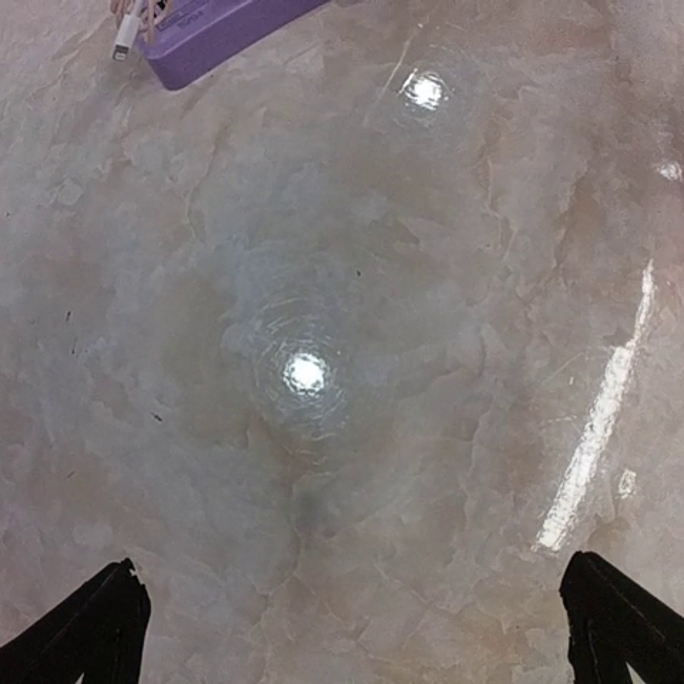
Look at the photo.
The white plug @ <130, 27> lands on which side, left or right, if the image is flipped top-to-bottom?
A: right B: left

B

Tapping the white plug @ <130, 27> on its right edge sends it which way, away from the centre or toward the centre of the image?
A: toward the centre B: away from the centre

B

